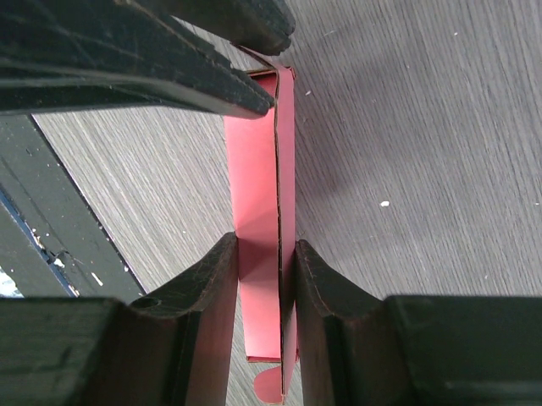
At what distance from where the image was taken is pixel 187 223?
0.751 ft

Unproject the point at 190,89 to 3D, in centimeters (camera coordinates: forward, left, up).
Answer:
(6.4, 1.6, 2.2)

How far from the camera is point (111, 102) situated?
0.084 meters

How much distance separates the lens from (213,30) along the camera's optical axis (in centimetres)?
8.9

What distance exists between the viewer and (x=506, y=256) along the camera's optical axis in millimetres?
201

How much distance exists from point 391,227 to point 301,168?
67 mm

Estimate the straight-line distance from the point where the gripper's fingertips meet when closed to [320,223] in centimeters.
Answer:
7.2

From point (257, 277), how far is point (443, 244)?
0.436 feet

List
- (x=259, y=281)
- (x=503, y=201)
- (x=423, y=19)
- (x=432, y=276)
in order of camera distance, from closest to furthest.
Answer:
(x=259, y=281) → (x=423, y=19) → (x=503, y=201) → (x=432, y=276)

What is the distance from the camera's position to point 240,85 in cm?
7.6

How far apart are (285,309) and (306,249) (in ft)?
0.083

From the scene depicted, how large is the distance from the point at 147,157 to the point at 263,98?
0.490 feet

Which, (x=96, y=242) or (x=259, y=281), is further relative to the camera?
(x=96, y=242)

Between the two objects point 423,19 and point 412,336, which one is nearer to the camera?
point 412,336

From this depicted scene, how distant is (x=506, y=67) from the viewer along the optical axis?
16.5 cm

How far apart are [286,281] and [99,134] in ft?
0.544

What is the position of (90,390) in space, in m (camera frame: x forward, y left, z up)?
(0.032, 0.018, -0.018)

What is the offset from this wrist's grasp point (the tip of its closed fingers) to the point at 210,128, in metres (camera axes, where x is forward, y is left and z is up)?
(0.052, 0.035, 0.063)

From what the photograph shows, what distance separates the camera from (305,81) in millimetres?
183

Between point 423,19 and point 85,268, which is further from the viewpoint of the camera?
point 85,268

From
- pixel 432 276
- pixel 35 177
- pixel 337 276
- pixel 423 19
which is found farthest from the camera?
pixel 35 177

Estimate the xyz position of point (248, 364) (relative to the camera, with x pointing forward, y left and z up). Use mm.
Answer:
(269, 19, -133)

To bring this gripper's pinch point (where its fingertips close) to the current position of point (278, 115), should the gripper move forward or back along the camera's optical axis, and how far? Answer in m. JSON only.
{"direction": "back", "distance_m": 0.042}

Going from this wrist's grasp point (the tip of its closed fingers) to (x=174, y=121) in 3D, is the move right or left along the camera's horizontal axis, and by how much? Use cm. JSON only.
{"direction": "left", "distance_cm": 5.8}

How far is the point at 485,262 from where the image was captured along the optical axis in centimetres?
20.4

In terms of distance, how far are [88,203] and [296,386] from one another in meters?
0.215

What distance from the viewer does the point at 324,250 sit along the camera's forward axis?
21.9cm
